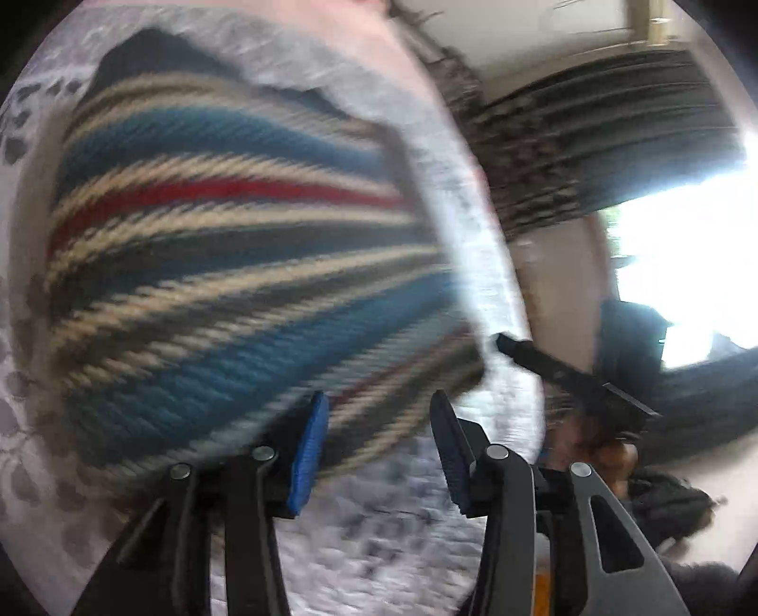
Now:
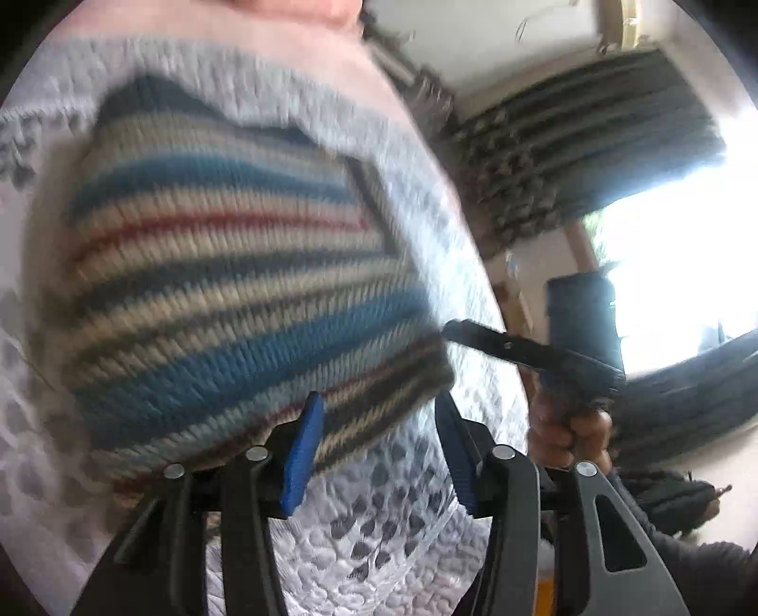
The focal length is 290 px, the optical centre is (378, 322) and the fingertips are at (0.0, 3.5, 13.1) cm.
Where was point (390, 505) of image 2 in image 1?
[402, 504]
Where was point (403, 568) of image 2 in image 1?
[411, 567]
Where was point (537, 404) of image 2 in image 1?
[569, 427]
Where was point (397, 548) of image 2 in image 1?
[406, 546]
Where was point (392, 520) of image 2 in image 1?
[403, 520]
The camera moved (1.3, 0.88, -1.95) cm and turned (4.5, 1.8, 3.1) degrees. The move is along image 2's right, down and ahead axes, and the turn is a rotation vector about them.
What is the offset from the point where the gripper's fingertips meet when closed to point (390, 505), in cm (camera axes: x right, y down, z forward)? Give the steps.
Same point in image 1: (402, 504)
Lens distortion: noticeable, but triangulation still works here
Without the rotation = (402, 504) rotated by (-4.5, -1.8, -3.1) degrees = (405, 535)
Parallax in y = 535 - 505 = 30 px
Pixels from centre = 535 - 322 = 213 px
Depth = (focal length × move down - pixels from centre × move ahead) / parallax = (290 × 0.88 - 213 × (-1.95)) / 30 = (255.2 - (-415.35)) / 30 = 670.55 / 30 = 22.4 cm
Right of the camera ≈ 1.0 cm
Down from the camera ≈ 16.5 cm
From the fingertips = (right, down, depth) - fingertips = (1.0, 16.5, 22.4) - (0.0, 3.5, 13.1) = (1.0, 13.0, 9.3) cm
Would the fingertips close on that exact spot? no
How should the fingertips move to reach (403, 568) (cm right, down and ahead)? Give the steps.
Same point in image 1: (411, 567)
Lens distortion: noticeable, but triangulation still works here
Without the rotation = (411, 567) rotated by (-4.5, -1.8, -3.1) degrees = (419, 606)
Parallax in y = 606 - 568 = 38 px
Pixels from centre = 606 - 322 = 284 px
Depth = (focal length × move down - pixels from centre × move ahead) / parallax = (290 × 0.88 - 284 × (-1.95)) / 38 = (255.2 - (-553.8)) / 38 = 809 / 38 = 21.3 cm
Right of the camera ≈ 2.5 cm
Down from the camera ≈ 24.9 cm
From the fingertips = (right, down, depth) - fingertips = (2.5, 24.9, 21.3) - (0.0, 3.5, 13.1) = (2.5, 21.4, 8.2) cm
Would the fingertips close on that exact spot? no
